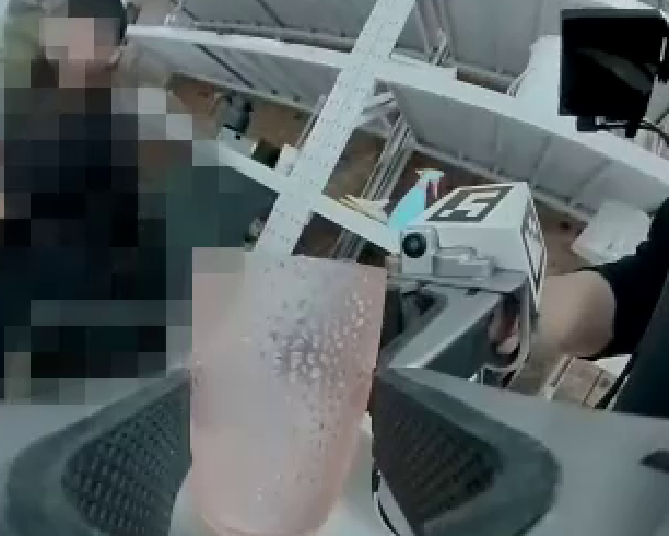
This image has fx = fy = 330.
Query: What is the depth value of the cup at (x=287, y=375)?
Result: Roughly 10cm.
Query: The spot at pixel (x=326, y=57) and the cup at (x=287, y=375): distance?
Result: Roughly 105cm.
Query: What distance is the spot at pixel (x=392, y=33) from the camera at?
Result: Roughly 84cm.
